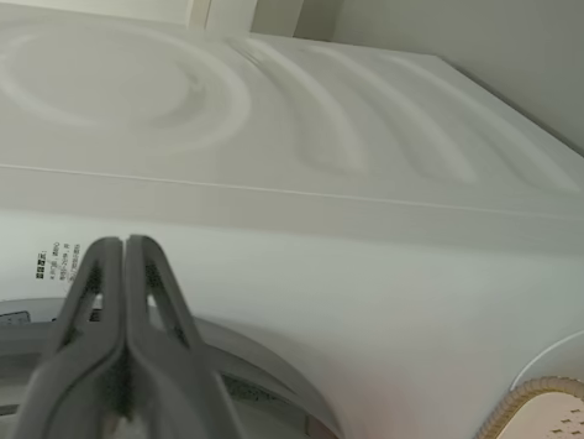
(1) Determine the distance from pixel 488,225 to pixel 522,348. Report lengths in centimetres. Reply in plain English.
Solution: The distance from pixel 488,225 to pixel 522,348 is 9.9 cm.
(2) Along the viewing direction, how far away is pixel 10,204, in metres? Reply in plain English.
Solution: From the viewpoint of this photo, pixel 10,204 is 0.340 m away.
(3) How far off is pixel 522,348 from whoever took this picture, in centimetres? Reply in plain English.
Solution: Pixel 522,348 lies at roughly 50.7 cm from the camera.
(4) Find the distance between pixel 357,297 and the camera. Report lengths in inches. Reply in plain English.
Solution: From the viewpoint of this photo, pixel 357,297 is 17.3 in away.
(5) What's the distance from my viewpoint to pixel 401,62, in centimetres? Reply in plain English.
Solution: Looking through the camera, pixel 401,62 is about 75.5 cm away.
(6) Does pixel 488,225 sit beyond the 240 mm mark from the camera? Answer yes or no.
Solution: Yes
